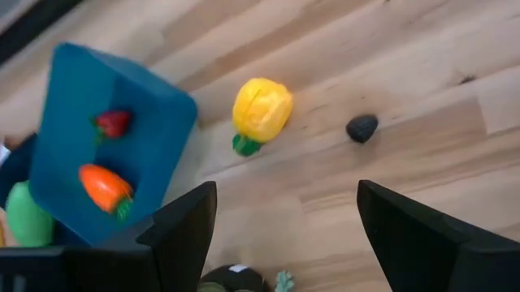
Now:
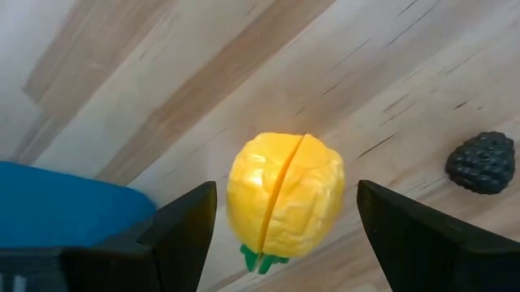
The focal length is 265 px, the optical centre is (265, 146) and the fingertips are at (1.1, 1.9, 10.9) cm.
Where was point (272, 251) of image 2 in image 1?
[246, 128]
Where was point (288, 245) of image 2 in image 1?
[253, 125]
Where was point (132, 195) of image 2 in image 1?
[189, 97]
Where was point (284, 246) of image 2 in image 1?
[252, 125]
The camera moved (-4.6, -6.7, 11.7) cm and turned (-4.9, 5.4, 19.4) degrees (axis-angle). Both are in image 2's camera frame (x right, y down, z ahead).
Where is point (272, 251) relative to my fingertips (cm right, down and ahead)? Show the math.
Match in image 1: (246, 128)
Lens distortion: small
With the camera's turn undone = (246, 128) rotated by (4.9, -5.4, -19.4) degrees = (212, 117)
Shift in y = 117 - 251 = -134 px
Pixels from centre = 117 - 146 = -29 px
Depth = (focal length × move down - pixels from centre × move ahead) / shift = (265 × (-6.7) - (-29) × 11.7) / (-134) = (-1775.5 - (-339.3)) / (-134) = -1436.2 / (-134) = 10.7 cm
Right of the camera = (x - centre x) × depth / focal length = (272 - 265) × 10.7 / 265 = 0.3 cm
Down from the camera = (y - centre y) × depth / focal length = (251 - 146) × 10.7 / 265 = 4.2 cm
From the fingertips = (right, down, depth) - fingertips = (0.3, 4.2, 10.7) - (1.1, 1.9, 10.9) = (-0.8, 2.3, -0.2) cm
Would the fingertips close on that exact spot? no
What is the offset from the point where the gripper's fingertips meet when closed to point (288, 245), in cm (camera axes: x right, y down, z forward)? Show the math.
Match in image 1: (253, 125)
Lens distortion: small
With the camera's turn undone = (253, 125) rotated by (4.9, -5.4, -19.4) degrees = (218, 112)
Shift in y = 112 - 245 = -133 px
Pixels from centre = 112 - 146 = -34 px
Depth = (focal length × move down - pixels from centre × move ahead) / shift = (265 × (-6.7) - (-34) × 11.7) / (-133) = (-1775.5 - (-397.8)) / (-133) = -1377.7 / (-133) = 10.4 cm
Right of the camera = (x - centre x) × depth / focal length = (288 - 265) × 10.4 / 265 = 0.9 cm
Down from the camera = (y - centre y) × depth / focal length = (245 - 146) × 10.4 / 265 = 3.9 cm
From the fingertips = (right, down, depth) - fingertips = (0.9, 3.9, 10.4) - (1.1, 1.9, 10.9) = (-0.2, 2.0, -0.5) cm
Would the fingertips close on that exact spot? maybe
